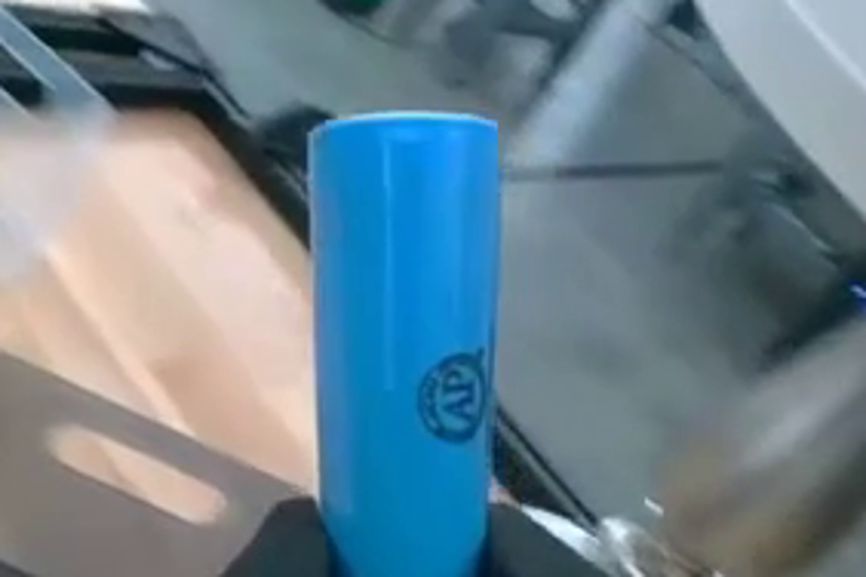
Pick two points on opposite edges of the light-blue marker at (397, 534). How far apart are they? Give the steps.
True size ~ 1.5 cm
Endpoints: (327, 534), (486, 534)
Size in the image = 486 - 327 = 159 px
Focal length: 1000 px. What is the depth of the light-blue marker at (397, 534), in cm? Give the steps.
Depth = focal length * true size / size in the image = 1000 * 1.5 / 159 = 9.4 cm
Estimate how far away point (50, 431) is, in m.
0.31
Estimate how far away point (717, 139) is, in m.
3.76
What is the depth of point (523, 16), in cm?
326.8
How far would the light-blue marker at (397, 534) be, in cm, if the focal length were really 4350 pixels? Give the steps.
Depth = focal length * true size / size in the image = 4350 * 1.5 / 159 = 41.0 cm
